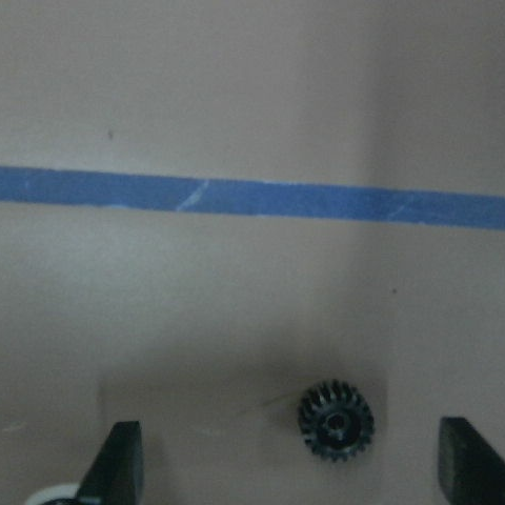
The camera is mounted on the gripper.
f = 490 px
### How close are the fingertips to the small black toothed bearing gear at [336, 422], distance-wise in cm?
2.0 cm

